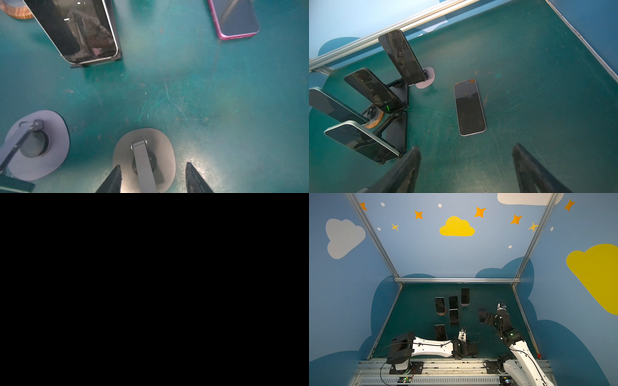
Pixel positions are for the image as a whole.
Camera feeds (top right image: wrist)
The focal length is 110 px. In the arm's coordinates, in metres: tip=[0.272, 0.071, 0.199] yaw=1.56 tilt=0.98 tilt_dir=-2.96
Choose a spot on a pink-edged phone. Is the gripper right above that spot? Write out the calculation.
Pink-edged phone: pixel (469, 107)
Spot straight below the gripper: (486, 150)
Offset right in the image ≈ -0.034 m
Offset up in the image ≈ 0.101 m
Image right, in the arm's axes = (cos(yaw), sin(yaw)) = (cos(1.56), sin(1.56)) = (0.011, 1.000)
Image up, in the arm's axes = (-sin(yaw), cos(yaw)) = (-1.000, 0.011)
Move = offset right × image right + offset up × image up = -0.034 × (0.011, 1.000) + 0.101 × (-1.000, 0.011) = (-0.101, -0.033) m
New position = tip + move = (0.272, 0.071) + (-0.101, -0.033) = (0.171, 0.038) m
Length of the move = √((-0.101)² + (-0.033)²) = 0.106 m
Lined up (within 0.02 m)? 0.106 ≥ 0.02, so no
